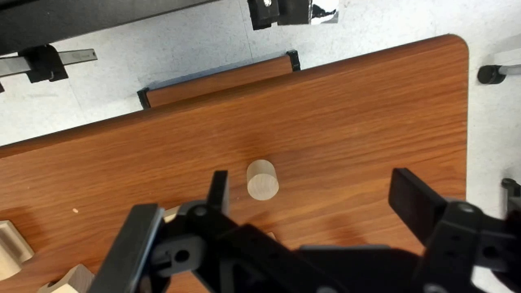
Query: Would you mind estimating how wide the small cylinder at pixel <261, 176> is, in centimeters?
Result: I'd put it at 2.8 centimeters.
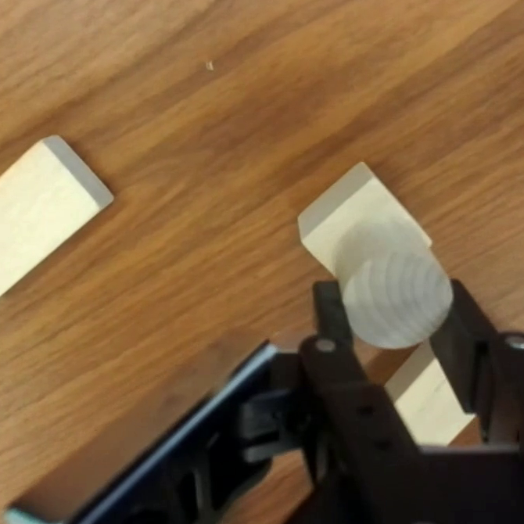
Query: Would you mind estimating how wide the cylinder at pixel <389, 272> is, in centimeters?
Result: I'd put it at 2.7 centimeters.
